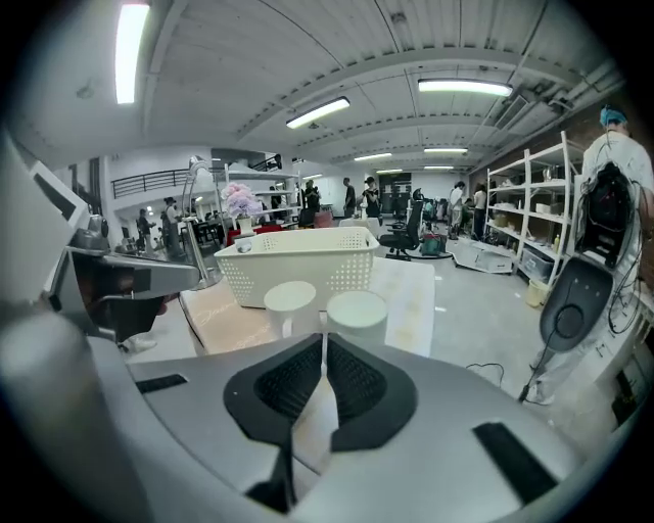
the camera and point (x=398, y=149) less than 860 cm apart? Answer yes or no.
Answer: Yes
Am I right that point (x=251, y=328) is closer to the camera than point (x=409, y=336), or not? Answer yes or no.
Answer: No
Check whether the distance from the camera to point (x=342, y=140) is below 500 cm. Answer yes or no.
Answer: Yes
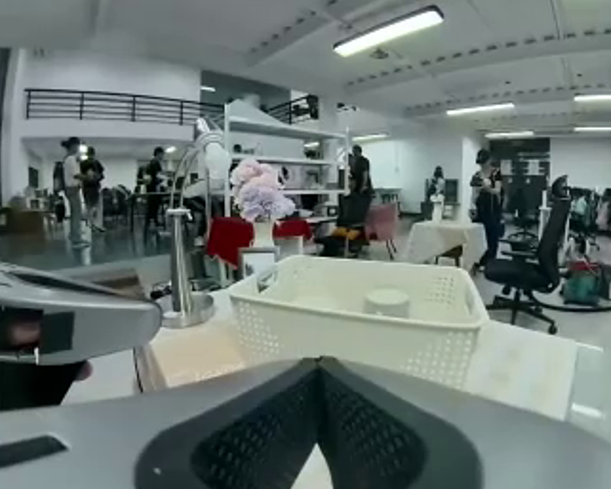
the camera and point (x=294, y=314) less than 78 cm apart? Answer yes or no.
Answer: Yes
Am I right that point (x=185, y=356) is closer to the camera than point (x=558, y=324), or not? Answer yes or no.
Answer: Yes
Check whether the distance from the camera to point (x=290, y=136) is below 770 cm. Answer yes or no.
Answer: Yes
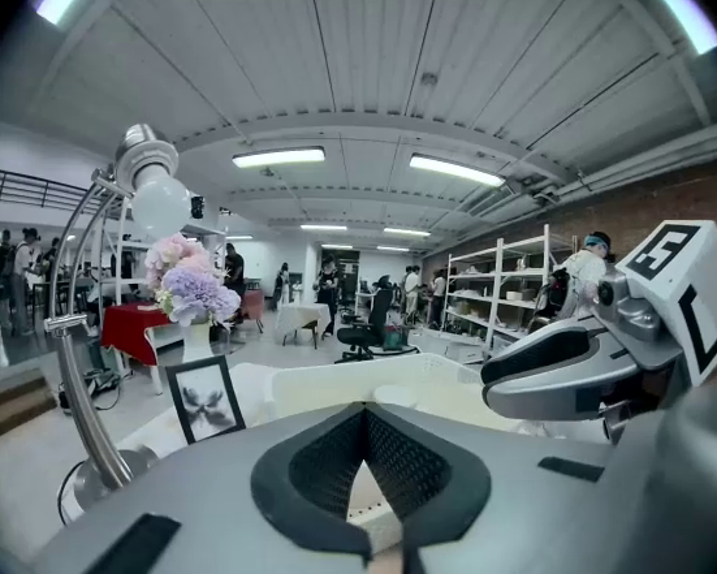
the camera and point (x=322, y=182) less than 200 cm apart? Answer yes or no.
Answer: No
Am I right that point (x=452, y=301) is closer to the camera than point (x=219, y=374), or not? Answer yes or no.
Answer: No
Check whether the distance from the camera to point (x=316, y=250) is below 900 cm. Answer yes or no.
Answer: Yes
